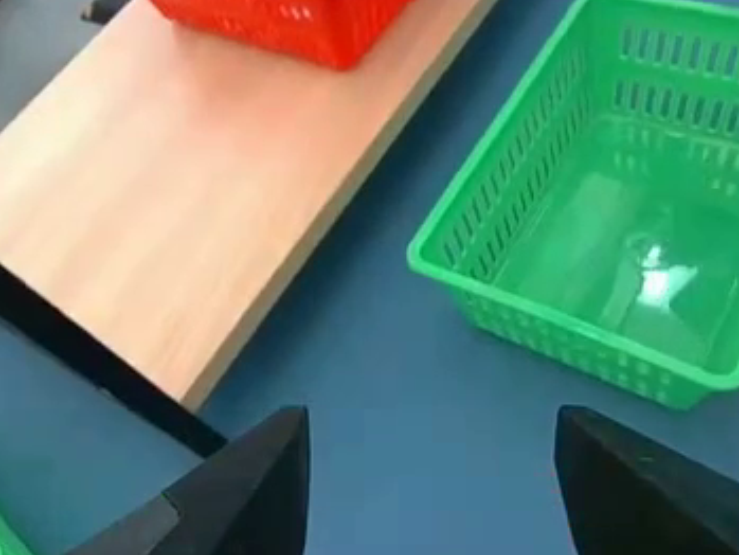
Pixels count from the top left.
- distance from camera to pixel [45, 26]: 2.255 m
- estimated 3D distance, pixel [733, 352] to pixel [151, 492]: 0.225 m
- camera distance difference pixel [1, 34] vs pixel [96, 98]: 1.946 m
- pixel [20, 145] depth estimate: 0.348 m
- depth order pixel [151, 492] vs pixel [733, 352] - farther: Pixel [151, 492]
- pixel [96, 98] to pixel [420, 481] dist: 0.251 m
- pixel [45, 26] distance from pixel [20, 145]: 2.223 m
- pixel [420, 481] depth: 0.255 m
